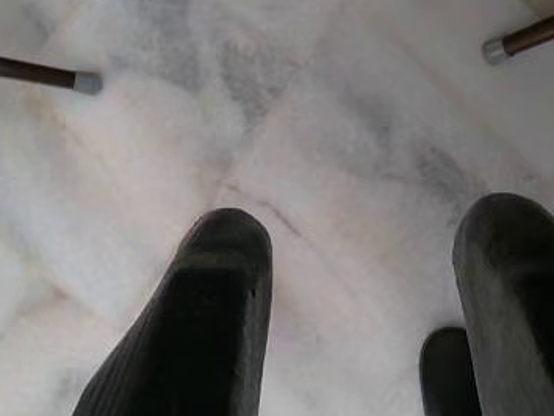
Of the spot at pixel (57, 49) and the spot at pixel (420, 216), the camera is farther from the spot at pixel (57, 49).
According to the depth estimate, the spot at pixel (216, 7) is 29.2 inches from the camera.
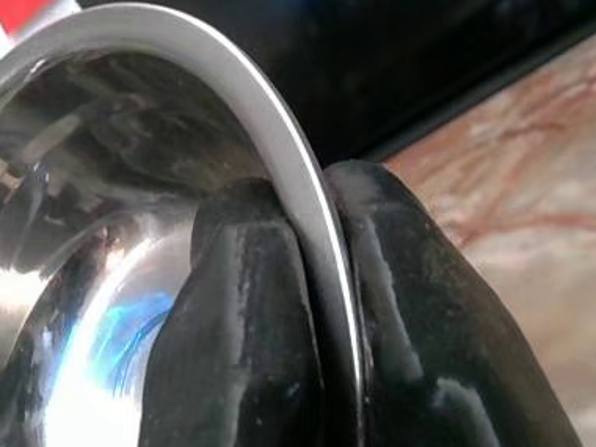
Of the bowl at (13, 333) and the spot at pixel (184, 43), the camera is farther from the bowl at (13, 333).
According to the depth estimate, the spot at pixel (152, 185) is 5.8 inches from the camera.
